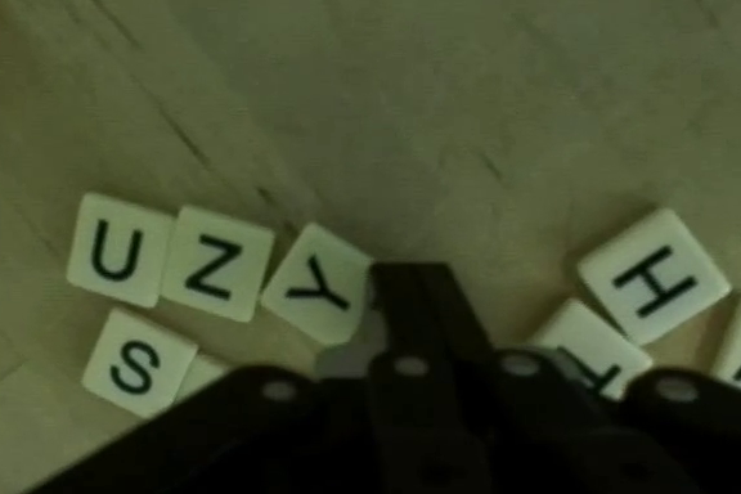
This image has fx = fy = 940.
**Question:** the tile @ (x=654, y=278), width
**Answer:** 0.019 m

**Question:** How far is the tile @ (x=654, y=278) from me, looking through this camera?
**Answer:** 0.165 m

